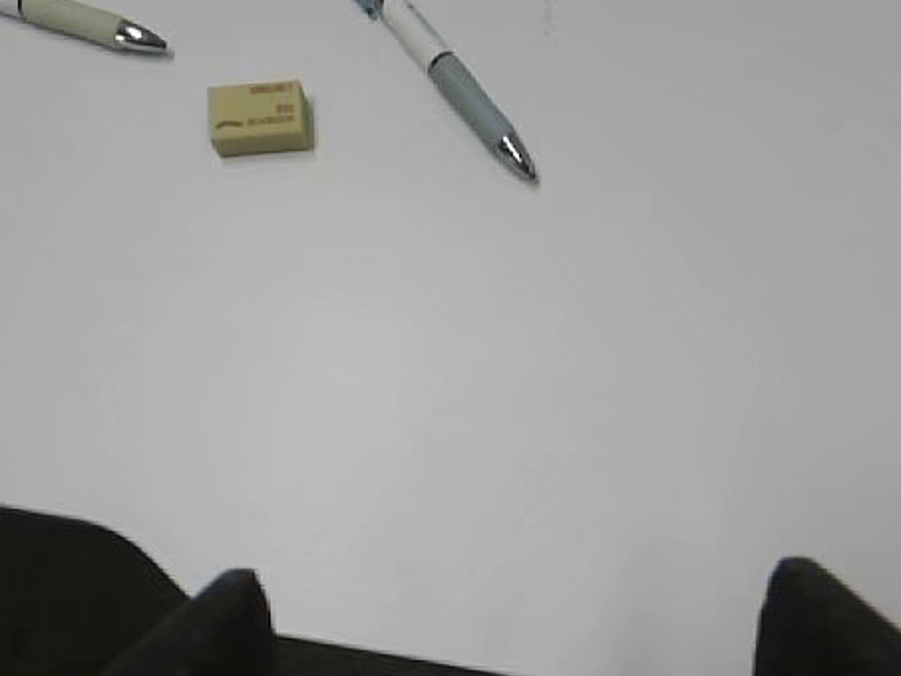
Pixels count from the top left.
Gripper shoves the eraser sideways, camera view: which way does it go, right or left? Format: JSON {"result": "left"}
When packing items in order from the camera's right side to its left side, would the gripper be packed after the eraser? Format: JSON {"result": "no"}
